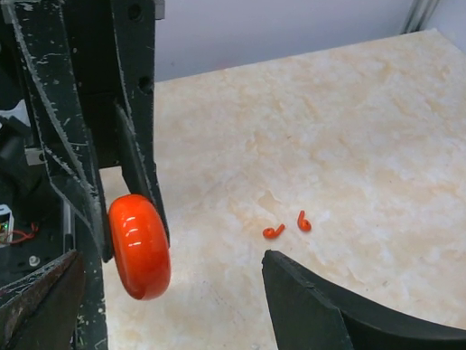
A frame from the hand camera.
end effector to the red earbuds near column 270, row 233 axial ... 19.5 cm
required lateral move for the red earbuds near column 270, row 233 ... right
